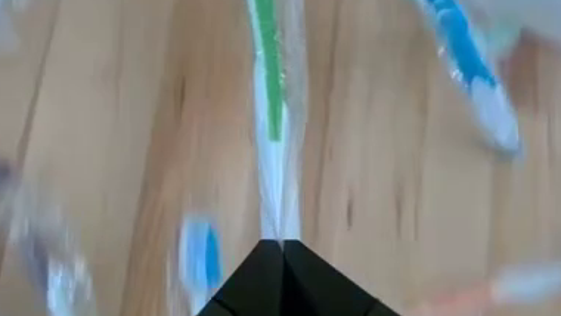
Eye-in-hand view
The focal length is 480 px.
1. Along the viewing direction, how far away is the green-handled toothbrush at (x=264, y=74) in cm? Number only.
21.1
2. Is it the case that pixel (x=220, y=139) lies farther from the camera than pixel (x=448, y=313)? Return a boolean.
false
3. Could you estimate how far the wrapped green toothbrush at (x=275, y=219) is from the camera in cm? Number only.
20.2
4. Tell me the distance from the viewpoint to pixel (x=366, y=84). Use cm. Number only.
23.2
5. From the camera, how far is pixel (x=179, y=213) in cm? Number only.
18.6
6. How far off is pixel (x=86, y=290) from whoever took this picture in cm? Number only.
16.7
7. How far does the camera sit from pixel (x=269, y=30) in cm? Number only.
21.5
8. Say the depth of pixel (x=372, y=287). Use cm. Number only.
21.6
